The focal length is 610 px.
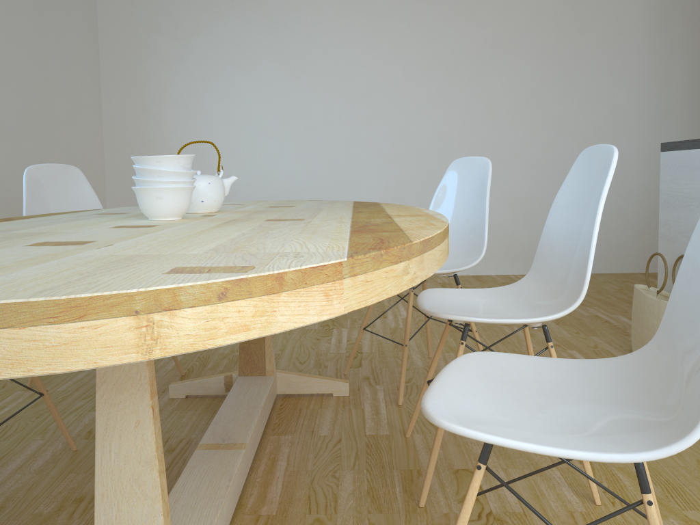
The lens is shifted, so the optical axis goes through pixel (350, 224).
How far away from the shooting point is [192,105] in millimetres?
4884

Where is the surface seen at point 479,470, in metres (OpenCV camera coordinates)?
(0.19, 0.37, 0.90)

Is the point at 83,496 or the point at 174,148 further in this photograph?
the point at 174,148

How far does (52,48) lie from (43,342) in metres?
4.20

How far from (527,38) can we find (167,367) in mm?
3737

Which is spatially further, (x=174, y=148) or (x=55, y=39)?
(x=174, y=148)

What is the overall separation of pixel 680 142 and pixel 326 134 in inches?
113

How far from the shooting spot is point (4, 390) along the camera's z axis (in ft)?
7.89

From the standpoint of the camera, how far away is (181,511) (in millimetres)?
1332

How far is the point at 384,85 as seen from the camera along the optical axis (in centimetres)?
485

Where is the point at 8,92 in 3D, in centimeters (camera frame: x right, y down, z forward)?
(-202, -78, 357)

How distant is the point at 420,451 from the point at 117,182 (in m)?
3.91

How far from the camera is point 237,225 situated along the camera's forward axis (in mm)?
1278

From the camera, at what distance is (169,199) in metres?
1.43

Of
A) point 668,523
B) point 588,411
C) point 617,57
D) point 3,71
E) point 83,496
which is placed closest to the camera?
point 588,411

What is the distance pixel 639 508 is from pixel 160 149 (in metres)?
4.30

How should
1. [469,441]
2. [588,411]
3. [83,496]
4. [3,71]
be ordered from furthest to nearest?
[3,71] → [469,441] → [83,496] → [588,411]

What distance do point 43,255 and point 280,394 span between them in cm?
163

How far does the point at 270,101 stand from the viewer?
4.88 metres

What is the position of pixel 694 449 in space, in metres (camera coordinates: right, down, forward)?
(1.02, 0.67, 1.80)

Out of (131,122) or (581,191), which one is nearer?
(581,191)

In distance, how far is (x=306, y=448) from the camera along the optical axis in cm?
184

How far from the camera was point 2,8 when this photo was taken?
11.6 ft
